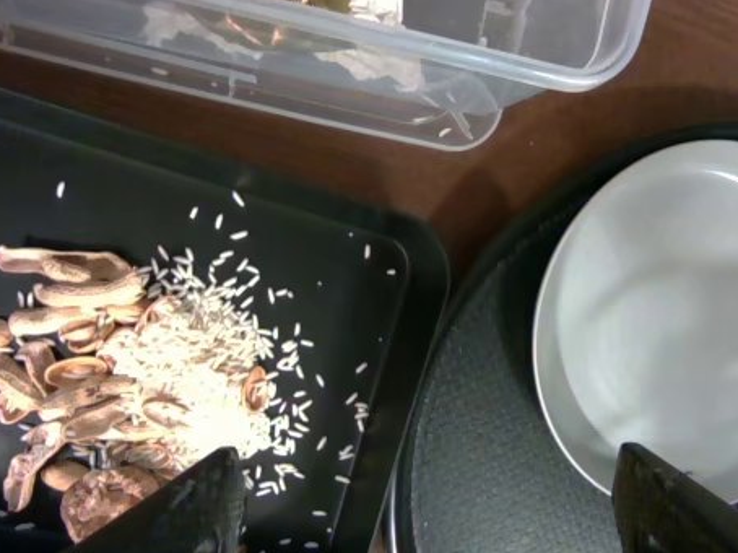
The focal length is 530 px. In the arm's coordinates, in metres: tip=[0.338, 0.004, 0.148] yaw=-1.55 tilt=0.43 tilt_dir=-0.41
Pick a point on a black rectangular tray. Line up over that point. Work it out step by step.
Black rectangular tray: at (368, 287)
Where the gripper would land: (367, 336)
Gap right in the picture ≈ 0.000 m
Gap up in the picture ≈ 0.023 m
Picture right, in the arm's axes = (cos(yaw), sin(yaw)) = (cos(-1.55), sin(-1.55)) = (0.021, -1.000)
Picture up, in the arm's axes = (-sin(yaw), cos(yaw)) = (1.000, 0.021)
Move = gap right × picture right + gap up × picture up = 0.000 × (0.021, -1.000) + 0.023 × (1.000, 0.021) = (0.023, 0.000) m
Target = tip + move = (0.338, 0.004) + (0.023, 0.000) = (0.361, 0.004) m
Distance to move = √(0.023² + 0.000²) = 0.023 m
Lined up before the move (within 0.02 m)? 0.023 ≥ 0.02, so no
